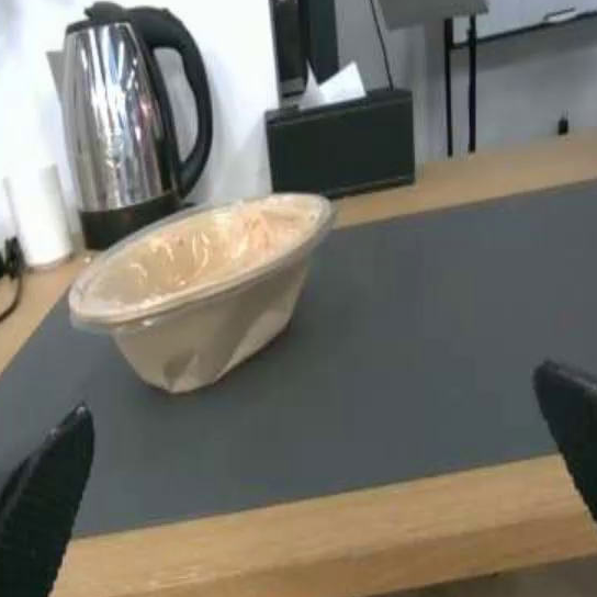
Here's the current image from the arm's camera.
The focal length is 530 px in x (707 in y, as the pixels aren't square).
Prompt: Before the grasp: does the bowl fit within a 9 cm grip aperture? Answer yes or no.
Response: No.

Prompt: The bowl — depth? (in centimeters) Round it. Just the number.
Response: 31

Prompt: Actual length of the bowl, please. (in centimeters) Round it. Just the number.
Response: 18

